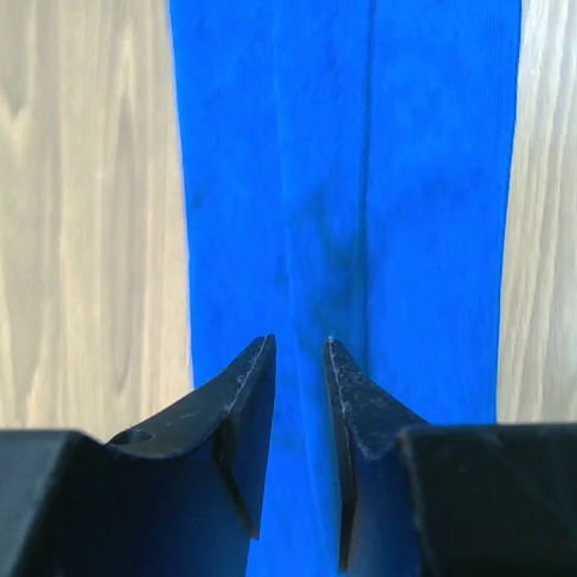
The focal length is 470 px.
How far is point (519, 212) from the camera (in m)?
0.180
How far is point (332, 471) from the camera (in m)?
0.225
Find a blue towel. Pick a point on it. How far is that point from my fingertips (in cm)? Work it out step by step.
Where the fingertips would meet: at (297, 346), depth ≈ 14.9 cm
Blue towel: at (349, 125), depth ≈ 19.2 cm
Forward = object depth - fingertip depth = 19.2 - 14.9 = 4.3 cm
Right of the fingertips ≈ 1.9 cm
Down from the fingertips ≈ -8.6 cm
Straight-line distance = √(forward² + right² + down²) = √(4.3² + 1.9² + (-8.6)²) = 9.8 cm
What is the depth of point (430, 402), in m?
0.203
